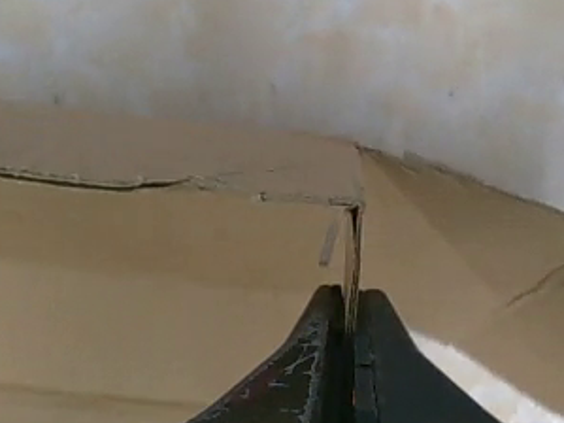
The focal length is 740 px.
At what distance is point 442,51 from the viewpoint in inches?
13.42

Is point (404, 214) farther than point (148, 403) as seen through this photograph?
No

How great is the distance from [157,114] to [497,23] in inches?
6.56

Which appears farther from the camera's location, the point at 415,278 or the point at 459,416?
the point at 415,278

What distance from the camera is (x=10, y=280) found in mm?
363

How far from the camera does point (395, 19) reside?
34.5cm

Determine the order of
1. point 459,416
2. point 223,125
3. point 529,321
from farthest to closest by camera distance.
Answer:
point 223,125, point 529,321, point 459,416

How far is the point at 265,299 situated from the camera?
35.4 centimetres

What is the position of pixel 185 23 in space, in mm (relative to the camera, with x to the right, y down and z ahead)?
(-45, -90, 362)

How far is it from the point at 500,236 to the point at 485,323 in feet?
0.135

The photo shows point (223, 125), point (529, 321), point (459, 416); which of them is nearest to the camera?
point (459, 416)

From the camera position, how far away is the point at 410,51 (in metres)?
0.343

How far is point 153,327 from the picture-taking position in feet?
1.188

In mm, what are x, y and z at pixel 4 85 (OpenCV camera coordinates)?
(-134, -61, 377)

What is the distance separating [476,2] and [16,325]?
26.6 centimetres

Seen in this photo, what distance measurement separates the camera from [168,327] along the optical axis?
0.362 metres

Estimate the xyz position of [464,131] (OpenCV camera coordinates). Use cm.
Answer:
(8.6, -3.7, 33.9)

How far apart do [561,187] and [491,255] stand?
0.045 meters

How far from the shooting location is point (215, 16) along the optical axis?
359 millimetres

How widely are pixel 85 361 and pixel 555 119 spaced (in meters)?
0.251

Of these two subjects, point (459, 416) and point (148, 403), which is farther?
point (148, 403)

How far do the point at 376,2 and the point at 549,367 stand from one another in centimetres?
18.8

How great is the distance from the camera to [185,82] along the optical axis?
0.361 m
